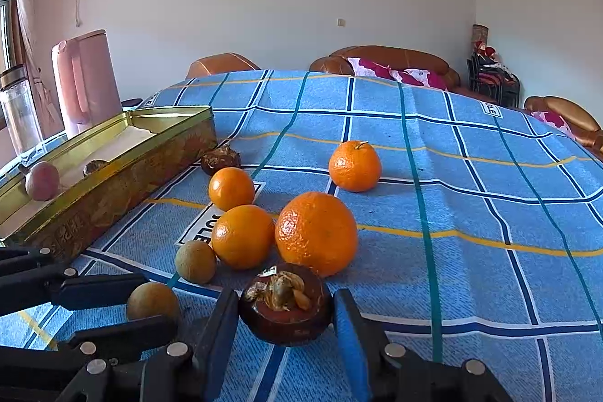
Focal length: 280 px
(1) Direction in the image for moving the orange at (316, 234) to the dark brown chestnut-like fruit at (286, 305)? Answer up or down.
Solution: Down
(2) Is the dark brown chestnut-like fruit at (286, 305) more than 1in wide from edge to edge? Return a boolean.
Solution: True
